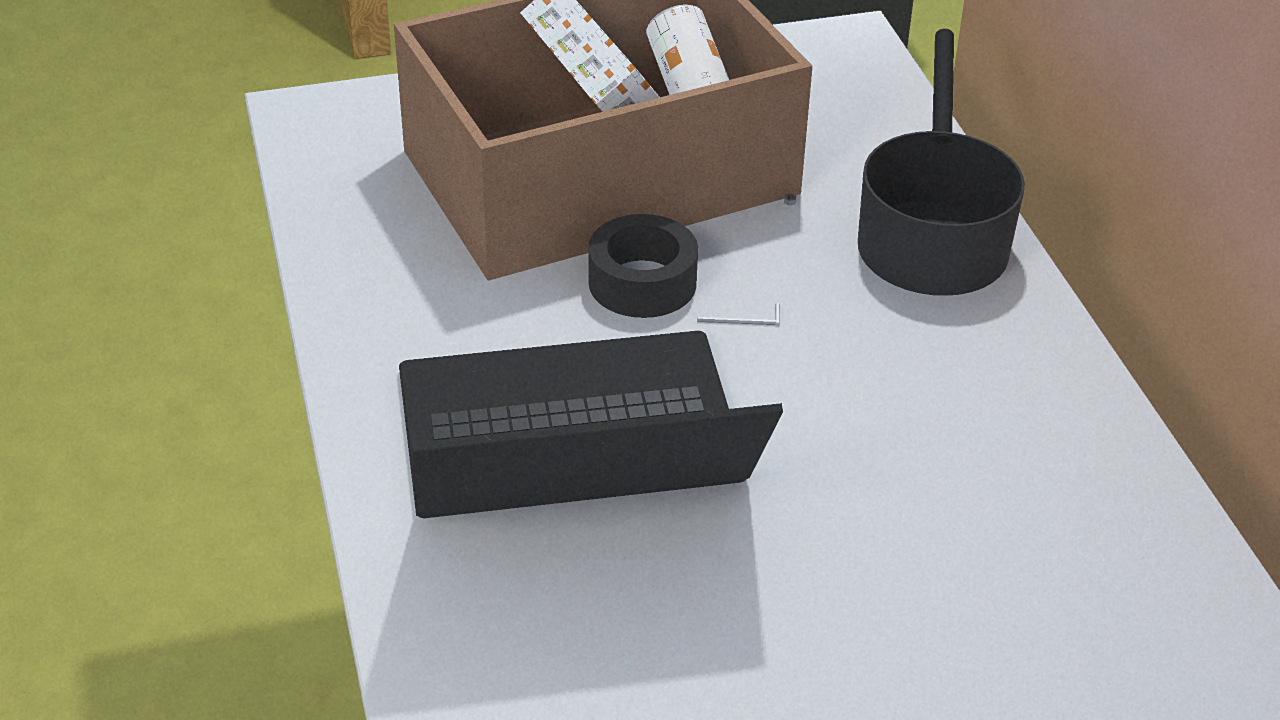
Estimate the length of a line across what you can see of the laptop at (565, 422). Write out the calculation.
Physical span ≈ 31.2 cm
Edges: (407, 440), (726, 404)
Span in pixels = √((726 - 407)² + (440 - 404)²) = 321 px
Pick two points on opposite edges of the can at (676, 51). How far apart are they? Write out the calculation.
Physical span ≈ 6.4 cm
Edges: (657, 59), (712, 38)
Span in pixels = √((712 - 657)² + (59 - 38)²) = 59 px
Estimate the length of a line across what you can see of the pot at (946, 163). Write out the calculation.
Physical span ≈ 16.2 cm
Edges: (875, 148), (1023, 181)
Span in pixels = √((1023 - 875)² + (181 - 148)²) = 152 px
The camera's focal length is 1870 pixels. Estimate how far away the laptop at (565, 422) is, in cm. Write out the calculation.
Depth = focal length · physical span / span in pixels = 1870 · 31.2 / 321 = 181.8 cm
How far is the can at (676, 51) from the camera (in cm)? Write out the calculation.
Depth = focal length · physical span / span in pixels = 1870 · 6.4 / 59 = 202.8 cm
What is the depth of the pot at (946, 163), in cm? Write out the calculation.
Depth = focal length · physical span / span in pixels = 1870 · 16.2 / 152 = 199.3 cm
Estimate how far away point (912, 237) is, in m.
1.938
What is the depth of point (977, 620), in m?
1.645
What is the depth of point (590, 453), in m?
1.614
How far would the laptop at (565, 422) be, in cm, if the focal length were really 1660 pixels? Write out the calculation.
Depth = focal length · physical span / span in pixels = 1660 · 31.2 / 321 = 161.3 cm
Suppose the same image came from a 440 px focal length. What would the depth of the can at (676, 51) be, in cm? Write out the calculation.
Depth = focal length · physical span / span in pixels = 440 · 6.4 / 59 = 47.7 cm
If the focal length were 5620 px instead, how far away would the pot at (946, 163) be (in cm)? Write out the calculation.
Depth = focal length · physical span / span in pixels = 5620 · 16.2 / 152 = 599.0 cm
